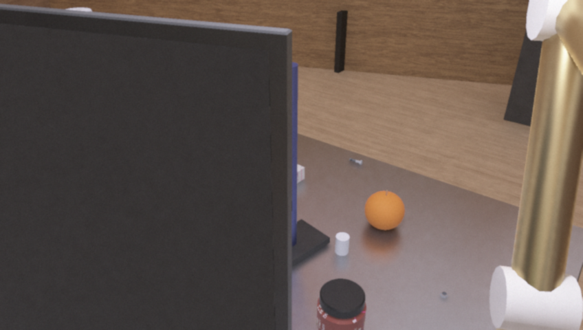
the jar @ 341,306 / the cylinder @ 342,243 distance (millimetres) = 222
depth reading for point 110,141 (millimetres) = 280
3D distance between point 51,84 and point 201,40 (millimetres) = 105
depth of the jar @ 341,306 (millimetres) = 577
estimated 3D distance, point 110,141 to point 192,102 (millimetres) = 67
